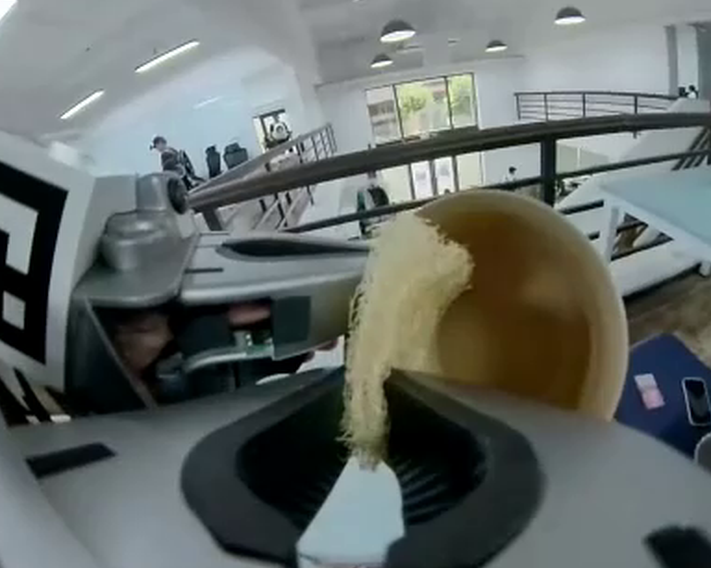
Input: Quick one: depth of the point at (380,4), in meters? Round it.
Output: 3.52m
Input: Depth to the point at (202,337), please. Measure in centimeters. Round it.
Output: 10cm
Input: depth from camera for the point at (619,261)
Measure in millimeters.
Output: 1297mm
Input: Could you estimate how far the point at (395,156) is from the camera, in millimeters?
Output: 906mm
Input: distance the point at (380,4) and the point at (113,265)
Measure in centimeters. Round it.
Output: 608cm
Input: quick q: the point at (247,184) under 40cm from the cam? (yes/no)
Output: no
